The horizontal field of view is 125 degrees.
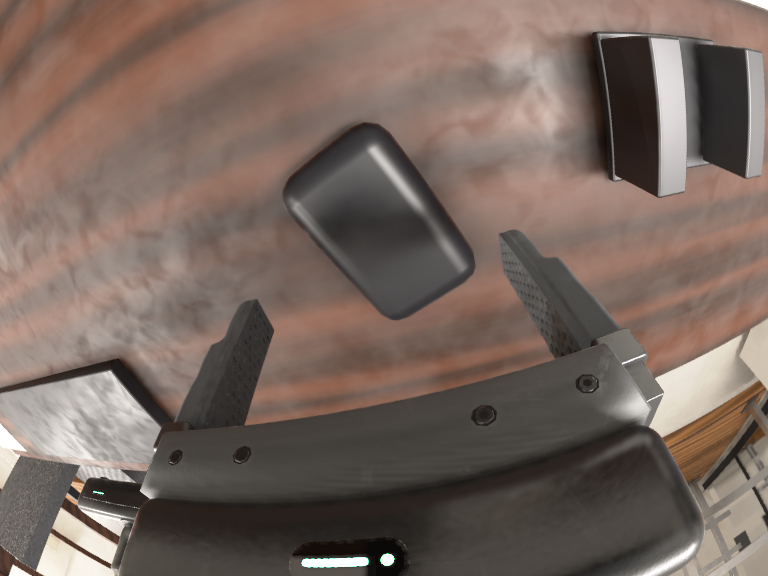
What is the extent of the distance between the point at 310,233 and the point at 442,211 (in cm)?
7.3

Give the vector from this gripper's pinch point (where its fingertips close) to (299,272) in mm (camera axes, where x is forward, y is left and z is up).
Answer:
(77, 54, 9)

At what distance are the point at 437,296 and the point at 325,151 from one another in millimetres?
106

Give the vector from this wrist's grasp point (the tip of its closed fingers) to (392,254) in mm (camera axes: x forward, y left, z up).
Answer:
(39, -7, 17)

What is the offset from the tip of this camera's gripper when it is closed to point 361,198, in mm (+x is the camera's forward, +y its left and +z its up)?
(21, 9, 44)

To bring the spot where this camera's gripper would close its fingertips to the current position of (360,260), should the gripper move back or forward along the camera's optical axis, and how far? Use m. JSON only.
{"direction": "forward", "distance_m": 0.040}

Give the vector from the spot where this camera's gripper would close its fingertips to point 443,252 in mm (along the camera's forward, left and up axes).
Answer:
(39, -36, 18)

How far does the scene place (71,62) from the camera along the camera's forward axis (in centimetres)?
13.7

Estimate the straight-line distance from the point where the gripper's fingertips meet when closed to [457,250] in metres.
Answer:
0.06

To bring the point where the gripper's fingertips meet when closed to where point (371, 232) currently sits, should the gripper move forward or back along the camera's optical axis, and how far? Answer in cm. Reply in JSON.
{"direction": "forward", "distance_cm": 3.1}

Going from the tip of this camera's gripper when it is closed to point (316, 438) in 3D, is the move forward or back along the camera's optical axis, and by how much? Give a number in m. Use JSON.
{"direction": "back", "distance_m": 0.089}

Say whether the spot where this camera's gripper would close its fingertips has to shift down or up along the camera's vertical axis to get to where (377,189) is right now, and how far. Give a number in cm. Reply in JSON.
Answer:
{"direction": "up", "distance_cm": 4.8}

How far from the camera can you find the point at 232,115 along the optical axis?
0.17m

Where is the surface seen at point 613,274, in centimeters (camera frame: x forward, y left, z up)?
(23.9, -18.2, 1.1)

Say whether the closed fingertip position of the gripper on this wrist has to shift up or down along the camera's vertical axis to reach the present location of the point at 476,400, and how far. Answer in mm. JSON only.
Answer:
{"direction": "down", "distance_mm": 23}

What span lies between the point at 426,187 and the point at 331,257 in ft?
0.22

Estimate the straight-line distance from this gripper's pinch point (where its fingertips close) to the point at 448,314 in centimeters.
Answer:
11.2

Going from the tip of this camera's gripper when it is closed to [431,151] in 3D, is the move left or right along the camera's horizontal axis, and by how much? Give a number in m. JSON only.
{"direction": "right", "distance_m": 0.030}

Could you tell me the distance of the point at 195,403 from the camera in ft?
0.34

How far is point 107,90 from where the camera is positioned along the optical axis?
15.4 cm
